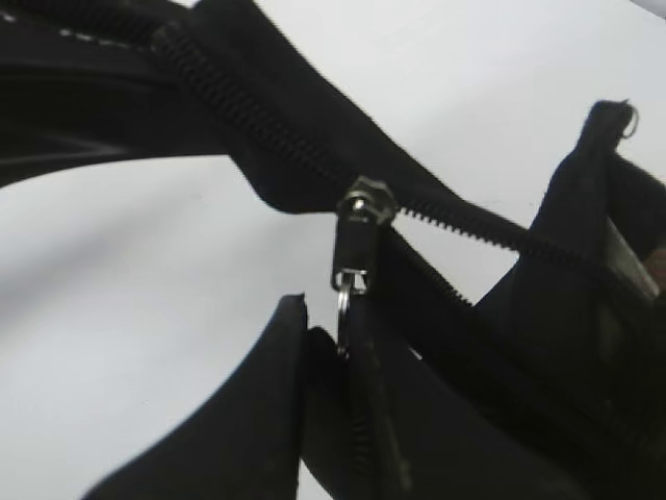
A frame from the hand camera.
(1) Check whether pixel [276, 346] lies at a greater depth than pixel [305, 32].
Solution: no
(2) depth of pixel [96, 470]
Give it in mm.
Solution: 306
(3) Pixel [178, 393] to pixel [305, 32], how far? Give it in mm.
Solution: 325
